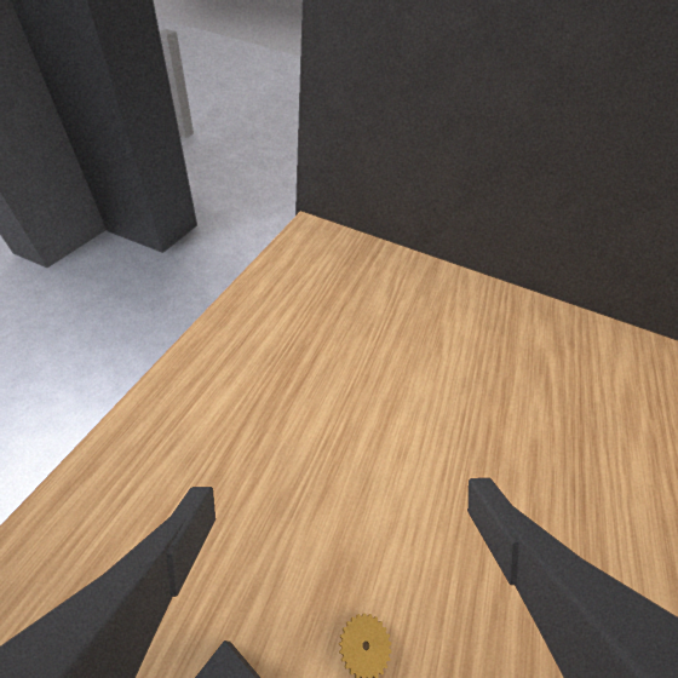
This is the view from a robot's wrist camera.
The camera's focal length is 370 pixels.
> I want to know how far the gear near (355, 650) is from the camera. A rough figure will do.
329 millimetres
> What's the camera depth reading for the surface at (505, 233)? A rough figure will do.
648 millimetres
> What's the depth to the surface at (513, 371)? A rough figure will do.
572 millimetres
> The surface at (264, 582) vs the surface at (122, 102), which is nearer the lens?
the surface at (264, 582)
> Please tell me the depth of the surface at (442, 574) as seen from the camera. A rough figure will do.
385 millimetres
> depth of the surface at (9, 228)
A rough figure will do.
1418 millimetres
